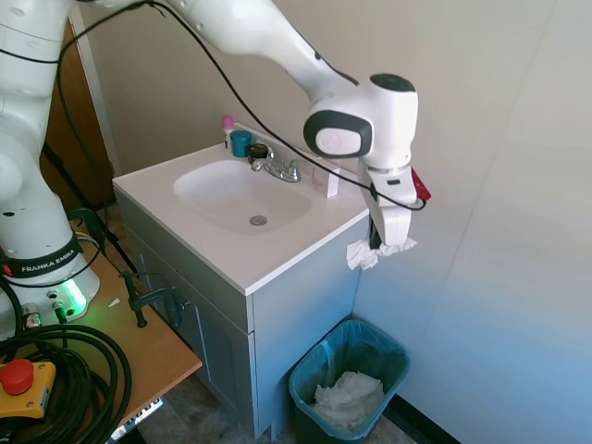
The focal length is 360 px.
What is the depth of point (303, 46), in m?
0.60
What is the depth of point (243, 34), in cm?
49.7
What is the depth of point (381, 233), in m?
0.64
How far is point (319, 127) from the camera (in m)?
0.56
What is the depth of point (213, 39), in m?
0.51
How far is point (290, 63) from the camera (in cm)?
61.7
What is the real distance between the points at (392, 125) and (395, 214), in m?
0.14
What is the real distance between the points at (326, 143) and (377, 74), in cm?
12.8
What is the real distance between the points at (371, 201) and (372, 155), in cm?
11.4
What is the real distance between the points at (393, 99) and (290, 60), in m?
0.20
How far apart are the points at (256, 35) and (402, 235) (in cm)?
38.4
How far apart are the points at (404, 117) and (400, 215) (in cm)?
15.6
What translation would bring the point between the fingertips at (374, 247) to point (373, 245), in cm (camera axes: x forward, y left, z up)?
-1.8, 0.6, 0.5
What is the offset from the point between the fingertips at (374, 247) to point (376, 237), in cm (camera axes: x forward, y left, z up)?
-3.8, 0.4, 2.3
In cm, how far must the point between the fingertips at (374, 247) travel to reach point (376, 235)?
5.0
